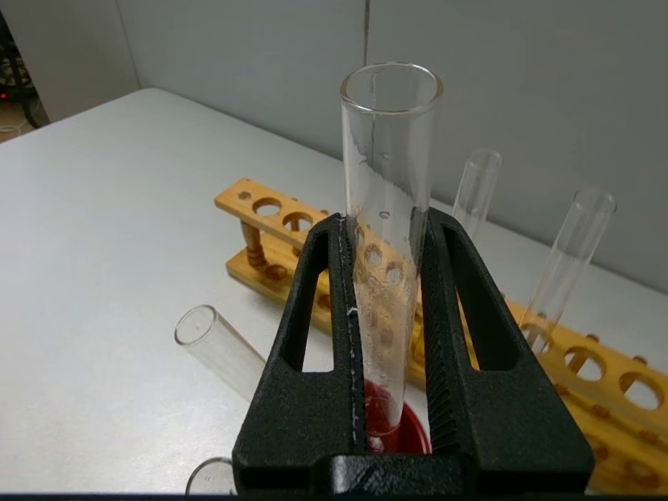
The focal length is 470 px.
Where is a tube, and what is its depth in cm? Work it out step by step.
Location: (592, 208)
Edges: (548, 261), (578, 276)
Apparent size = √((578 - 548)² + (276 - 261)²) = 34 px
Physical size ≈ 1.5 cm
Distance = focal length · physical size / apparent size = 470 · 1.5 / 34 = 20.7 cm
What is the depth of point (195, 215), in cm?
48.6
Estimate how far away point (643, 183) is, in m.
0.385
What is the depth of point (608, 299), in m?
0.418
